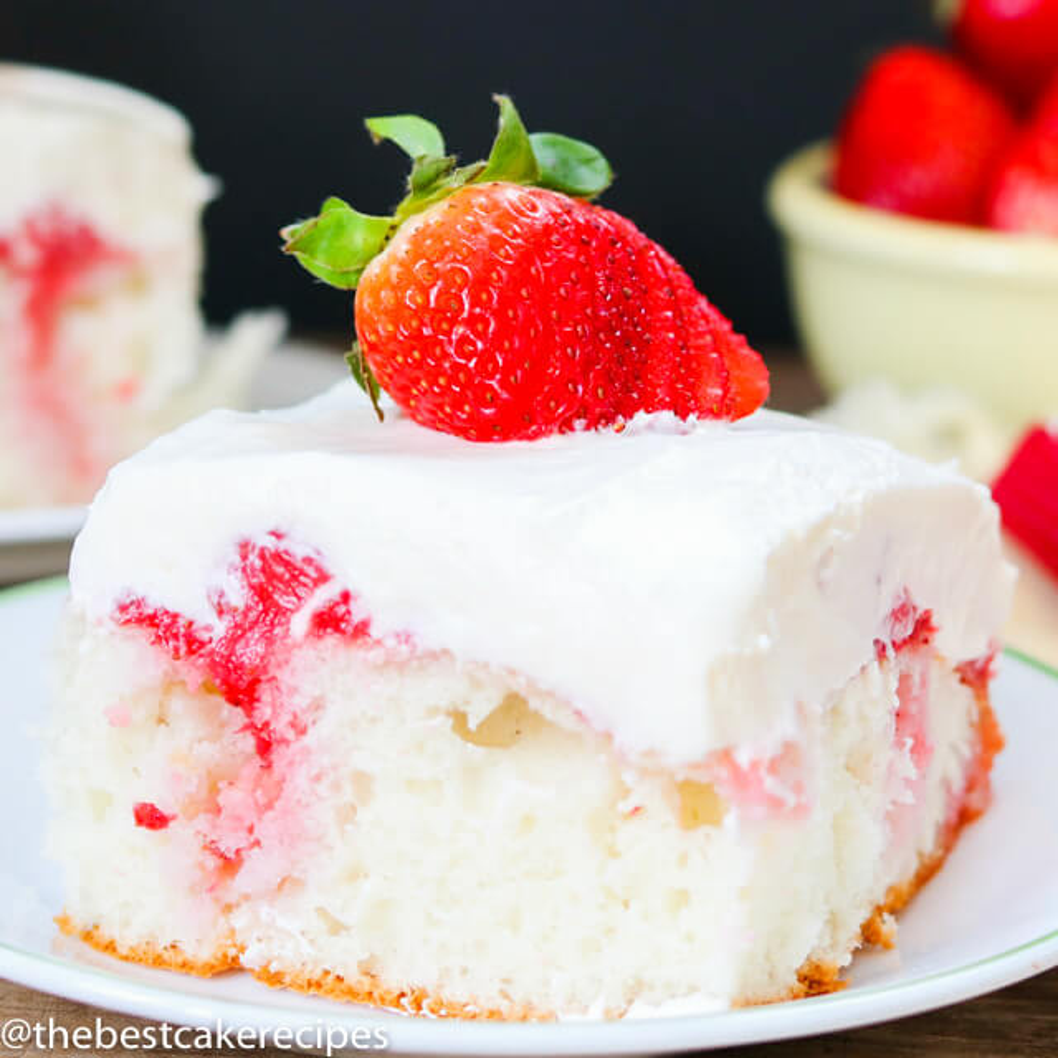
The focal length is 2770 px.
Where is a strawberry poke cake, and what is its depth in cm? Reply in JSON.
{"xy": [518, 640], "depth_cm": 25.0}
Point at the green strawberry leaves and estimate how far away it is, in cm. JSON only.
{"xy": [427, 185], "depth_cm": 26.8}
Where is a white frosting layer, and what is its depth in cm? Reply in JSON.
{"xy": [581, 556], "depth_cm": 24.6}
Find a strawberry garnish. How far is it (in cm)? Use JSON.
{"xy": [523, 295], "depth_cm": 26.1}
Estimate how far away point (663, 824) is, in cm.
25.0
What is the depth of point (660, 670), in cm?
24.4
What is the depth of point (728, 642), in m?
0.24
